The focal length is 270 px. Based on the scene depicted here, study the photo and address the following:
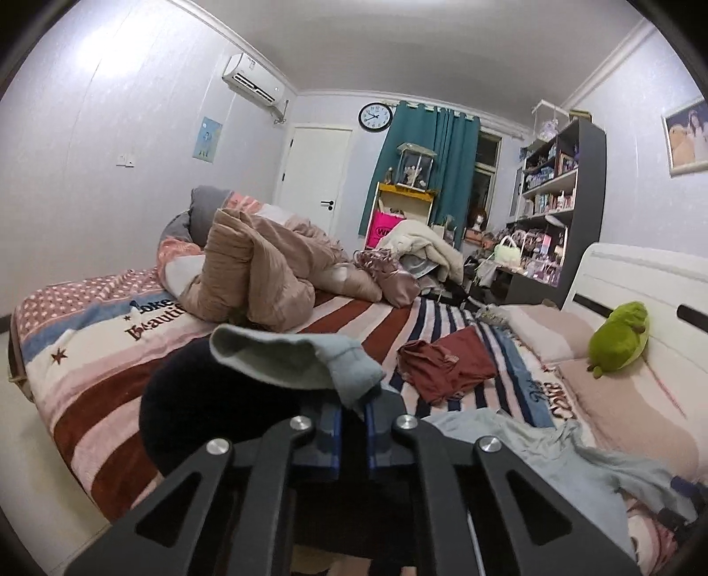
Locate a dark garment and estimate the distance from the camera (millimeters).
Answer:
[186, 398], 118 millimeters

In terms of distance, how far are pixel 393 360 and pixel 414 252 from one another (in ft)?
4.237

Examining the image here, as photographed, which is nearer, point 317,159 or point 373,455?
point 373,455

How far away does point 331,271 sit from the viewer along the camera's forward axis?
3.419 feet

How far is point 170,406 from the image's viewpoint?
0.116m

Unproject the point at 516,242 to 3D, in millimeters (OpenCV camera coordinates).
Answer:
(1451, -513, 2077)

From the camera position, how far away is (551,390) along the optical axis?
0.621 m

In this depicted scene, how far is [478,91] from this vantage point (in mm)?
1982

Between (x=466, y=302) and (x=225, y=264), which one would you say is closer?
(x=225, y=264)

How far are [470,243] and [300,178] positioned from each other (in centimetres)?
218.4

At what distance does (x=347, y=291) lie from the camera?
1058mm

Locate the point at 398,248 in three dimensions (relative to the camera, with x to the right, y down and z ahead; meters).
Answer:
(0.300, -0.350, 1.802)

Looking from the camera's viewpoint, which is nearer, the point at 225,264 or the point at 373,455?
the point at 373,455

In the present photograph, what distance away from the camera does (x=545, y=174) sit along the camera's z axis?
164.3 centimetres

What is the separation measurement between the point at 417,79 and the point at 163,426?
3.276 metres

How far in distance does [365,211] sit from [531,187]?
1816mm

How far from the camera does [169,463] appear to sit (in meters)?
0.103

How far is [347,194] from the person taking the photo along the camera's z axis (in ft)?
9.908
